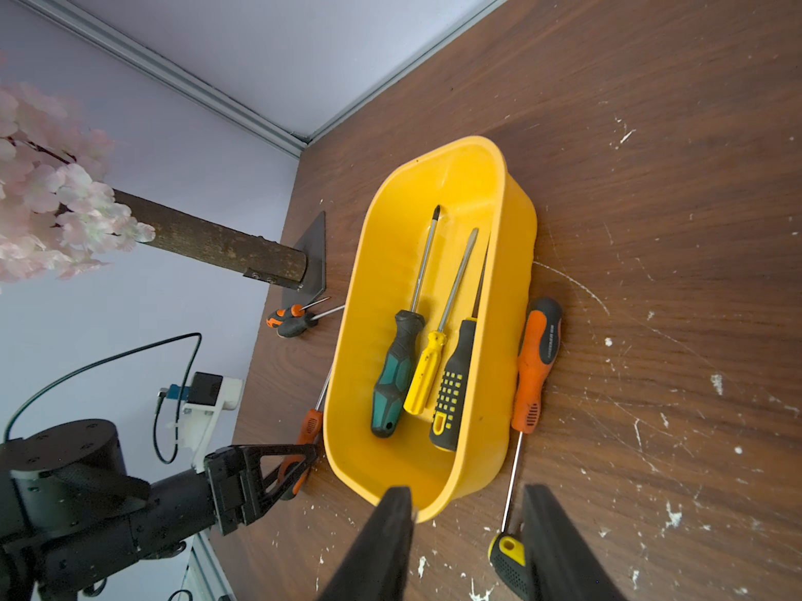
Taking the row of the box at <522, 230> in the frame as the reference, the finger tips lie below it.
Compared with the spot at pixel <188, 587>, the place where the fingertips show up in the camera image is higher.
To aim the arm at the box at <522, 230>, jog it 5 centimetres right and 3 centimetres up.
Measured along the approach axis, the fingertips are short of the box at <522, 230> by 18 centimetres.
